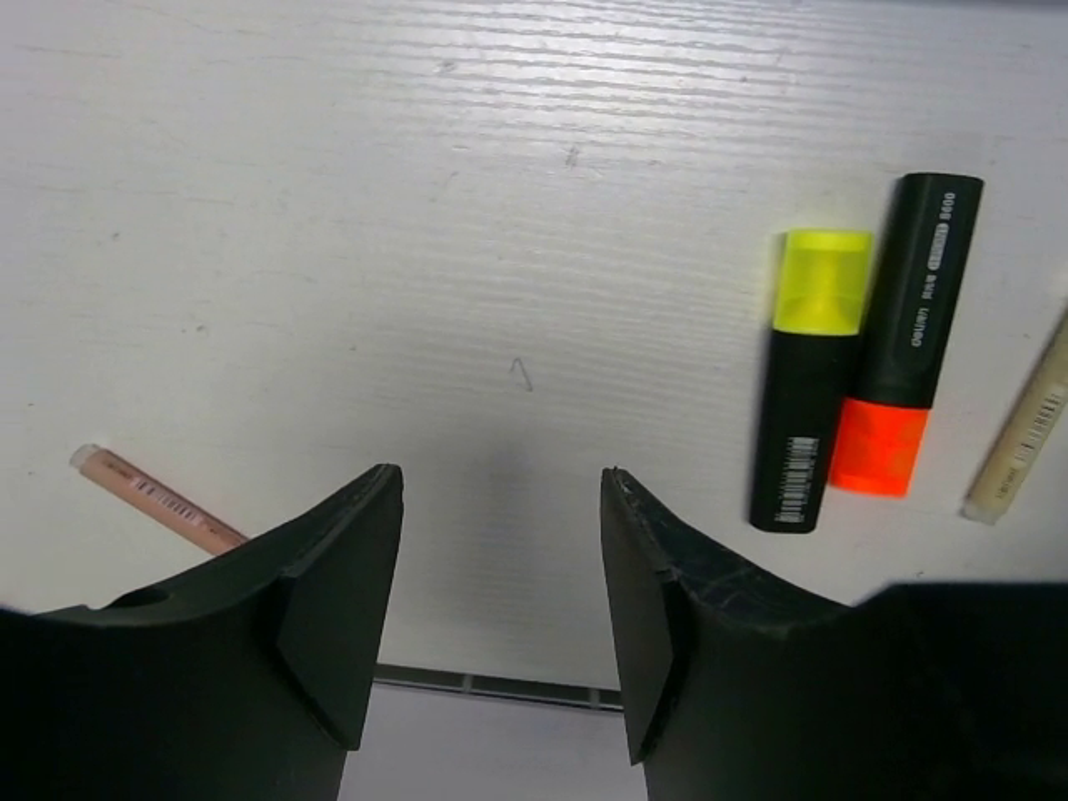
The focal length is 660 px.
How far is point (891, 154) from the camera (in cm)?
20.4
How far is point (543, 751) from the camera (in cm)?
27.4
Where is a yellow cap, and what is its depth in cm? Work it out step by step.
Pixel: (825, 262)
Endpoints: (815, 334), (831, 230)
Span in the image = √((831 − 815)² + (334 − 230)²) = 105 px
Physical span ≈ 3.2 cm
Depth = focal length × physical span / span in the image = 660 × 3.2 / 105 = 20.1 cm
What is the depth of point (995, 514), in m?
0.237
